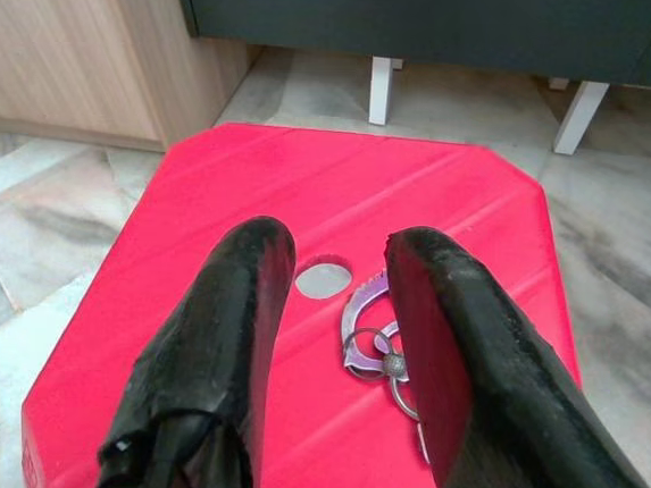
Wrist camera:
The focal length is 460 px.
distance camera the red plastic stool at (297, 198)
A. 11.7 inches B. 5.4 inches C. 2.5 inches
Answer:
A.
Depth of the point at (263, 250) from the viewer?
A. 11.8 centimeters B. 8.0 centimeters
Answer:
B.
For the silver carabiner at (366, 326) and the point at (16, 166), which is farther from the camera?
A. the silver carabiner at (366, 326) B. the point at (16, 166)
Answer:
B.
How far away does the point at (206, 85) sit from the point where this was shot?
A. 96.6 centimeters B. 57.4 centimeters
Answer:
A.
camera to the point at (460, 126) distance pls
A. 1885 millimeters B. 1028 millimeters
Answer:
B.
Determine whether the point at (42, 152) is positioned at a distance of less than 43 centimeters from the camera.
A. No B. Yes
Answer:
A.
